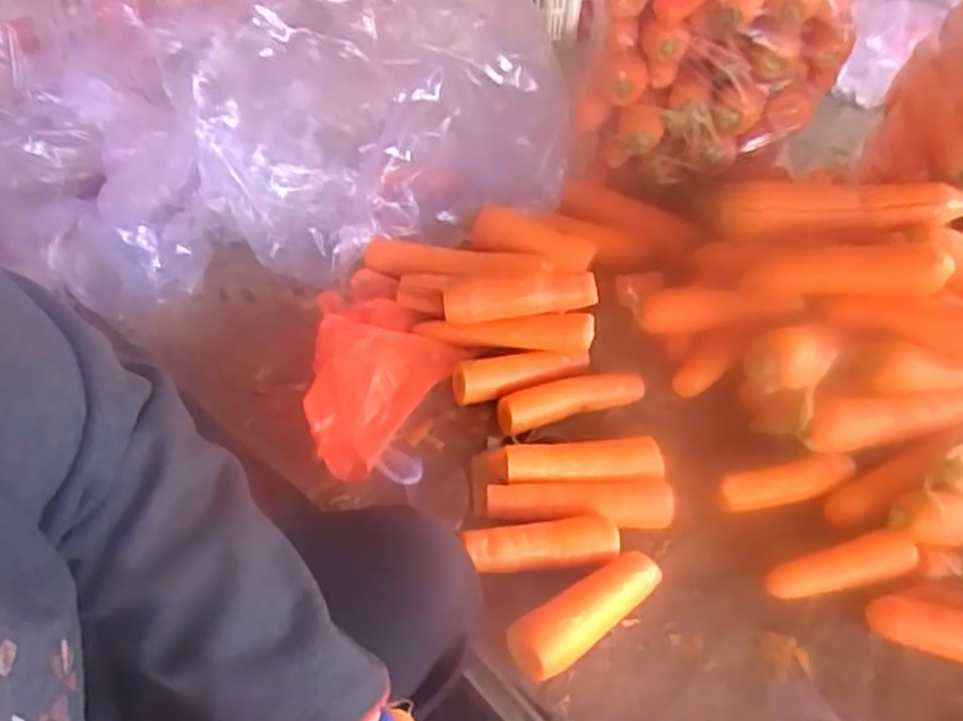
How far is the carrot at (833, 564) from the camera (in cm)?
61.5
